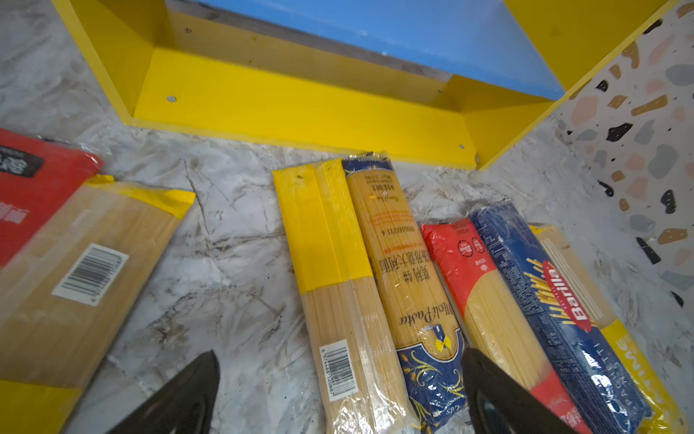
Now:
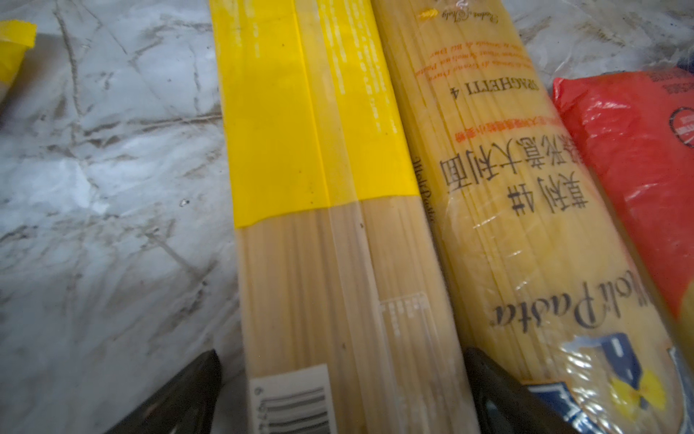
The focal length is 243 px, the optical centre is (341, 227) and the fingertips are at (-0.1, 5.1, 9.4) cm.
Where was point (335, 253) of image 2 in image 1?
[345, 299]
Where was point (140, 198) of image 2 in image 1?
[245, 277]
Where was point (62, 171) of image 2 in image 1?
[204, 264]
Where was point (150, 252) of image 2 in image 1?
[253, 303]
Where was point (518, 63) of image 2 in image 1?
[407, 219]
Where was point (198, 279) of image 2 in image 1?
[277, 314]
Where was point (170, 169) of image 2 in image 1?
[257, 261]
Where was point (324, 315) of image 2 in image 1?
[342, 322]
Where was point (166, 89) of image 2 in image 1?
[251, 220]
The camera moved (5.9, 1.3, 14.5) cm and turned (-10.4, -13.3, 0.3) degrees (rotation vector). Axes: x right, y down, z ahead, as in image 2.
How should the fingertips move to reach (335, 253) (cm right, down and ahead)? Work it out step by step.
Match in image 1: (345, 299)
Lens distortion: small
Corrected for the turn = (345, 299) rotated by (10.4, 13.3, -0.3) degrees = (402, 254)
Disparity in x = 402 - 335 = 67 px
Pixels from centre = 402 - 341 = 61 px
Depth = (focal length * move right - pixels from centre * move ahead) / disparity = (243 * 5.9 - 61 * 14.5) / 67 = (1433.7 - 884.5) / 67 = 549.2 / 67 = 8.2 cm
Right of the camera = (x - centre x) * depth / focal length = (335 - 341) * 8.2 / 243 = -0.2 cm
Down from the camera = (y - centre y) * depth / focal length = (253 - 227) * 8.2 / 243 = 0.9 cm
Offset = (right, down, depth) - fingertips = (-0.2, 0.9, 8.2) - (-0.1, 5.1, 9.4) = (-0.1, -4.2, -1.2) cm
Is that point where the fingertips would close? no
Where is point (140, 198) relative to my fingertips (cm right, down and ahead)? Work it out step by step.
Match in image 1: (245, 277)
Lens distortion: small
Corrected for the turn = (245, 277) rotated by (10.4, 13.3, -0.3) degrees = (307, 231)
Disparity in x = 307 - 140 = 167 px
Pixels from centre = 307 - 341 = -34 px
Depth = (focal length * move right - pixels from centre * move ahead) / disparity = (243 * 5.9 - (-34) * 14.5) / 167 = (1433.7 - (-493)) / 167 = 1926.7 / 167 = 11.5 cm
Right of the camera = (x - centre x) * depth / focal length = (140 - 341) * 11.5 / 243 = -9.5 cm
Down from the camera = (y - centre y) * depth / focal length = (198 - 227) * 11.5 / 243 = -1.4 cm
Offset = (right, down, depth) - fingertips = (-9.5, -1.4, 11.5) - (-0.1, 5.1, 9.4) = (-9.4, -6.5, 2.1) cm
Is that point where the fingertips would close? no
